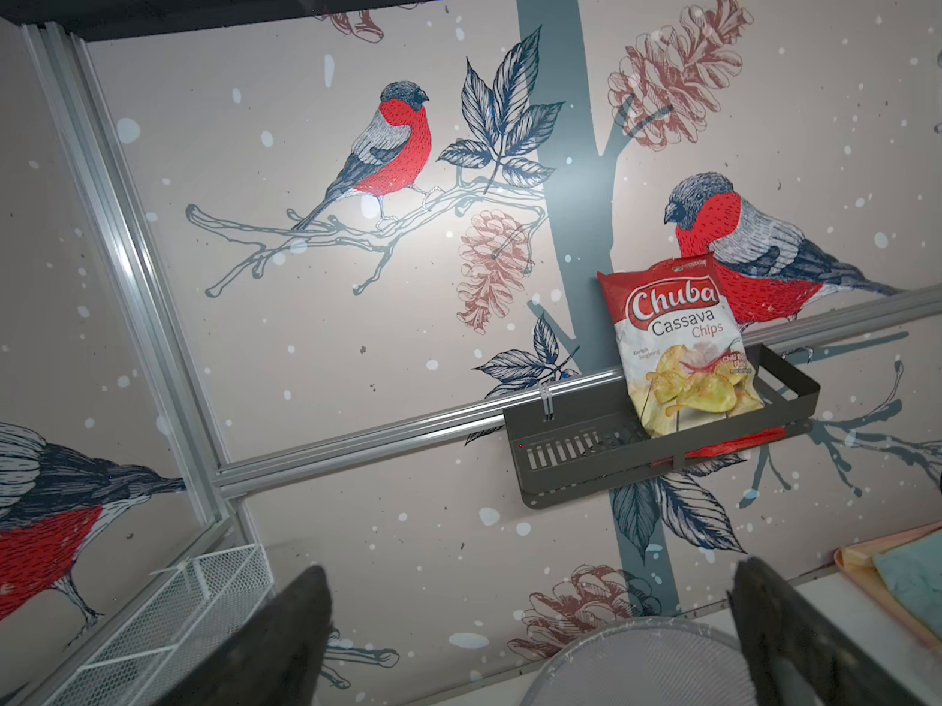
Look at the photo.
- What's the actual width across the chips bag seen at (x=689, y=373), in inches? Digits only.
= 6.4
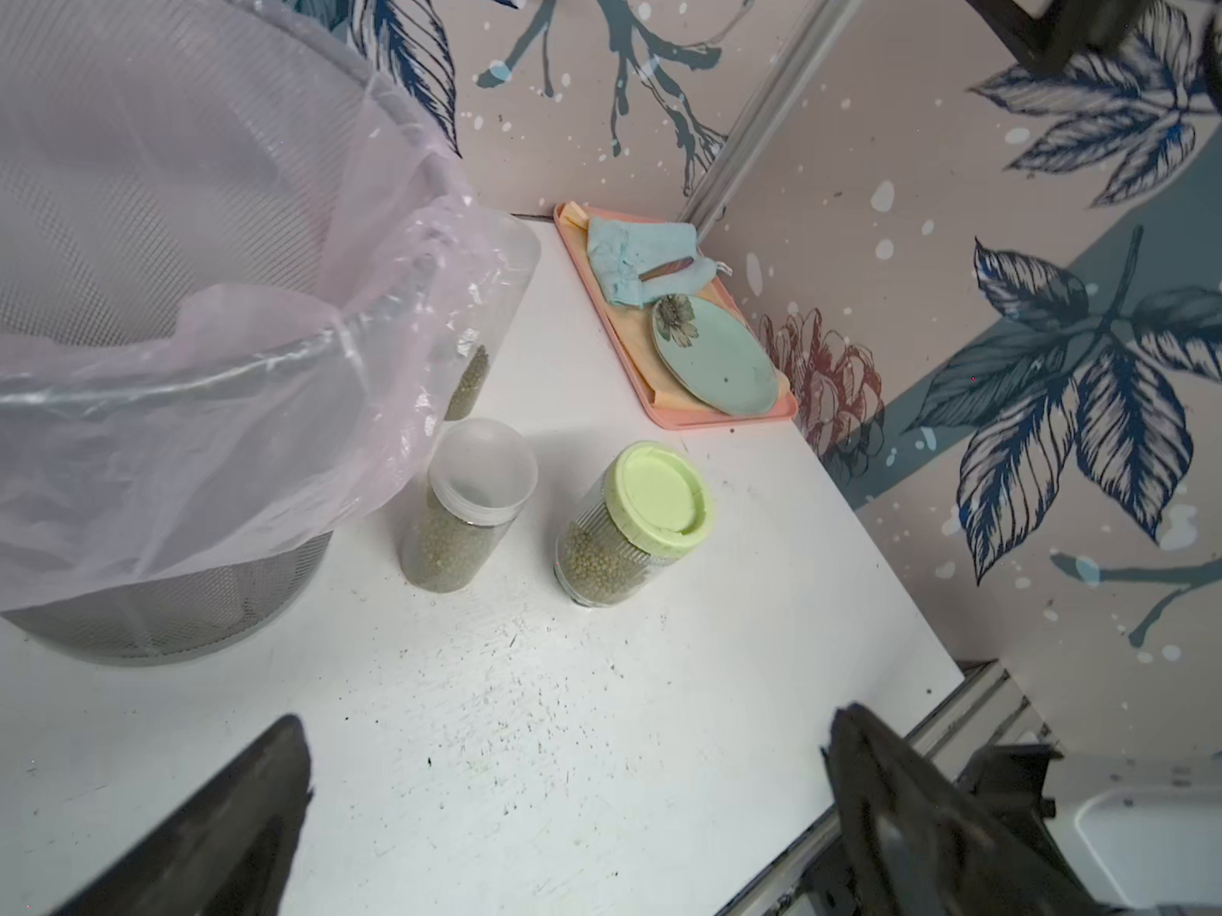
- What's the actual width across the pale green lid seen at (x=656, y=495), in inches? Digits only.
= 3.0
